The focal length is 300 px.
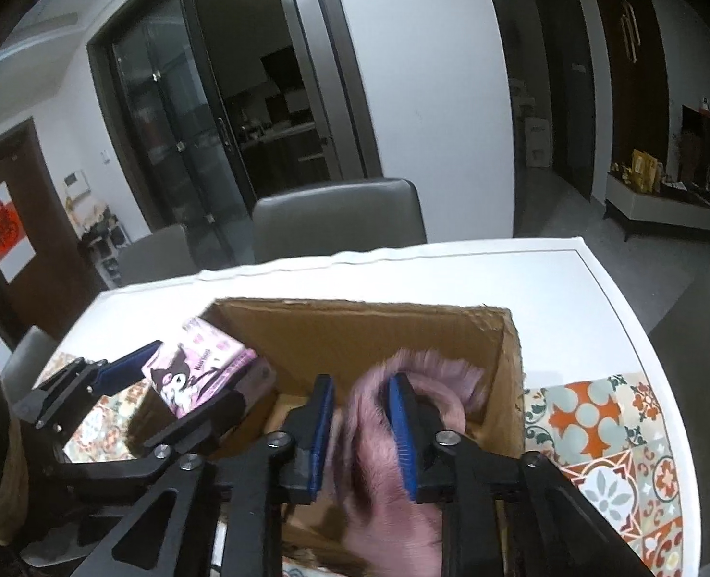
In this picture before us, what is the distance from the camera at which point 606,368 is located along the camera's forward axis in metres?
0.233

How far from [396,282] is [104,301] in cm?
93.6

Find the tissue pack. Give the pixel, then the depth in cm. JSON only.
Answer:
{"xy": [198, 373], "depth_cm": 12.8}

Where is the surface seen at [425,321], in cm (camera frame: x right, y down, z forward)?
(4.3, 2.0, 17.5)

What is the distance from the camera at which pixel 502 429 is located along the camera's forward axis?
12.9cm

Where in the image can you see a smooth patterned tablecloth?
[611, 435]

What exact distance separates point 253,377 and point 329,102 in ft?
4.637

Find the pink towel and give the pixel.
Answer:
(395, 502)

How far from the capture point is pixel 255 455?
0.236ft

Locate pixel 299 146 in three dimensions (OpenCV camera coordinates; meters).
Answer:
(-0.624, -1.584, 3.000)

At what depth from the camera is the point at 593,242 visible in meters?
1.505

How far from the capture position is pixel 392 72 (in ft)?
3.050

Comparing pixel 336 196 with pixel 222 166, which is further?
pixel 222 166

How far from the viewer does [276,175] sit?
10.655ft

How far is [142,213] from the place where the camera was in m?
1.543

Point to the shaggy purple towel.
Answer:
[385, 478]

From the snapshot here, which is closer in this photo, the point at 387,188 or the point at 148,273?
the point at 387,188

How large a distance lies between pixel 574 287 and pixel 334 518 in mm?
415

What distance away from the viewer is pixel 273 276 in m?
0.539

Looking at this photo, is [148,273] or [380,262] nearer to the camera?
[380,262]

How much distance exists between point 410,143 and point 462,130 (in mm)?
227
